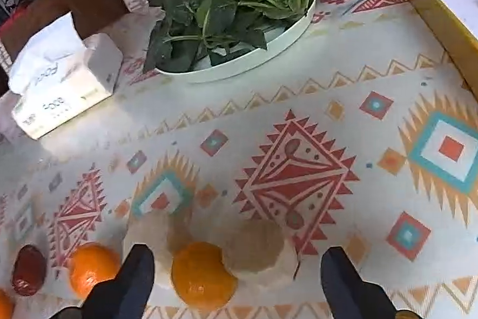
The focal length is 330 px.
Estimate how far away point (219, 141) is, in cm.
22.8
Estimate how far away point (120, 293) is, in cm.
8.5
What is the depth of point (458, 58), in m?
0.165
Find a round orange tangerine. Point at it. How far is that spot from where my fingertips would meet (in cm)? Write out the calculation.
Where the fingertips would meet: at (238, 256), depth ≈ 12.9 cm
Round orange tangerine: at (202, 283), depth ≈ 13.6 cm
Ahead = object depth - fingertip depth = 13.6 - 12.9 = 0.7 cm
Right of the fingertips ≈ -1.5 cm
Down from the fingertips ≈ 1.4 cm
Total distance = √(ahead² + right² + down²) = √(0.7² + (-1.5)² + 1.4²) = 2.2 cm
